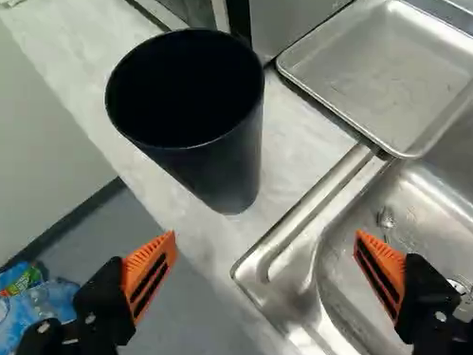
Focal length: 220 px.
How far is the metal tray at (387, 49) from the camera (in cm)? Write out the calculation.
Real span ≈ 23.6 cm
Endpoints: (338, 13), (465, 106)
Span in the image = √((465 − 338)² + (106 − 13)²) = 157 px
Distance = focal length × real span / span in the image = 220 × 23.6 / 157 = 33.1 cm
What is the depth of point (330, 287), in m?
0.420
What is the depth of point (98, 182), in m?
1.028
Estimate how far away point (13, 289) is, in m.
0.864
